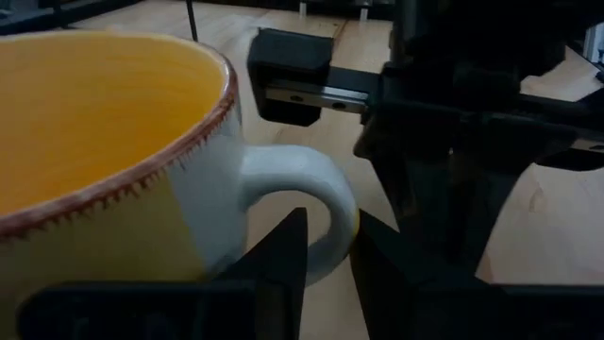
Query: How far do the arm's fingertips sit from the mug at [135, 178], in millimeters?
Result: 72 mm
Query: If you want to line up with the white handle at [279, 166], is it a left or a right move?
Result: left
